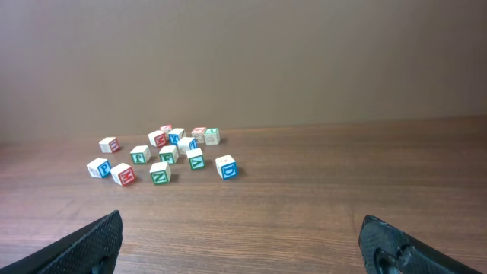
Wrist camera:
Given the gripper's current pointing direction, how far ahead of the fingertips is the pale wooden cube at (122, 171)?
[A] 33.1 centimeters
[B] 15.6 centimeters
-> A
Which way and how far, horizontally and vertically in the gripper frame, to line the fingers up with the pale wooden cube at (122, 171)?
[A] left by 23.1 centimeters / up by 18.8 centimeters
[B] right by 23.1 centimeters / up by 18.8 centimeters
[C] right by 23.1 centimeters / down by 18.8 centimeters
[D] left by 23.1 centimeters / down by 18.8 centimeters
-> D
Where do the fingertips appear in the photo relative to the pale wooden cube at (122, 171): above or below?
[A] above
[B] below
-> B
